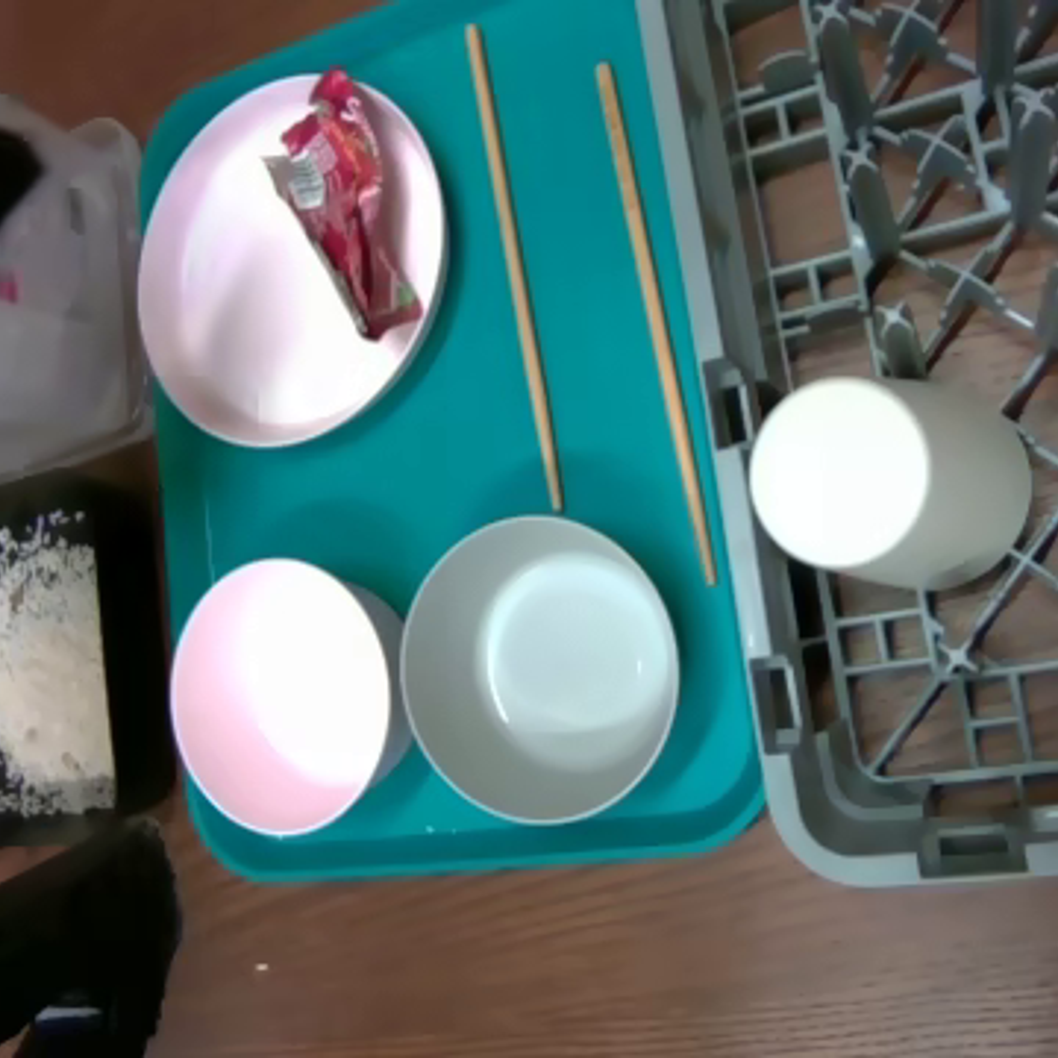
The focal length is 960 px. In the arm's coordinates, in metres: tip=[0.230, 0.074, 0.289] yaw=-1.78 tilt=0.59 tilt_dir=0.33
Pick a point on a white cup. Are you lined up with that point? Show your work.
White cup: pixel (889, 483)
Going straight down, the gripper lands at: (873, 665)
Gap right in the picture: about 0.013 m
Gap up in the picture: about 0.059 m
Picture right, in the arm's axes = (cos(yaw), sin(yaw)) = (cos(-1.78), sin(-1.78)) = (-0.208, -0.978)
Picture up, in the arm's axes = (-sin(yaw), cos(yaw)) = (0.978, -0.208)
Move = gap right * picture right + gap up * picture up = 0.013 * (-0.208, -0.978) + 0.059 * (0.978, -0.208) = (0.055, -0.025) m
Goal = tip + move = (0.230, 0.074) + (0.055, -0.025) = (0.285, 0.049) m
Length of the move = sqrt(0.055^2 + (-0.025)^2) = 0.060 m
Lined up (within 0.02 m)? 0.060 >= 0.02, so no
